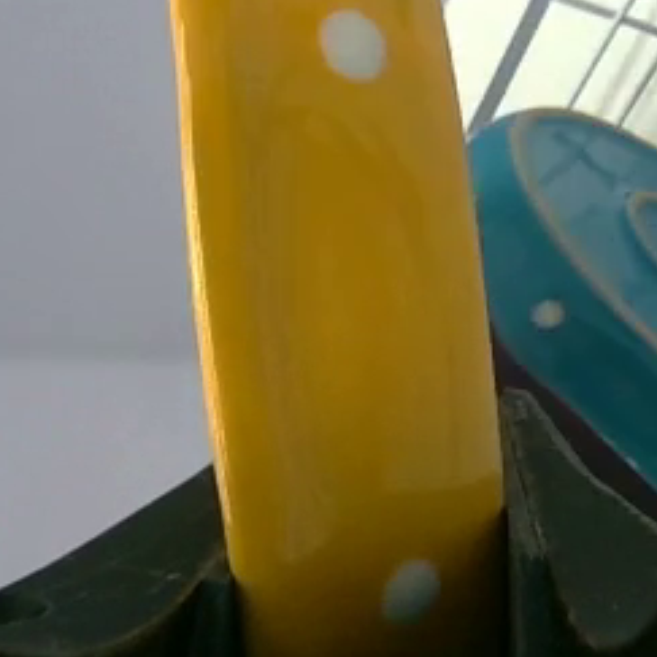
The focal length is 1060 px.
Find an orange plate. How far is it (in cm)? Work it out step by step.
Position in the image: (336, 309)
Opposite edges: (187, 227), (469, 196)
Span in the image = √((469 − 187)² + (227 − 196)²) = 284 px
True span ≈ 2.3 cm
Depth = focal length × true span / span in the image = 1060 × 2.3 / 284 = 8.6 cm
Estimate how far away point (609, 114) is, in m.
0.536
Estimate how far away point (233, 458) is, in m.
0.081
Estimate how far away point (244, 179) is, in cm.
7.8
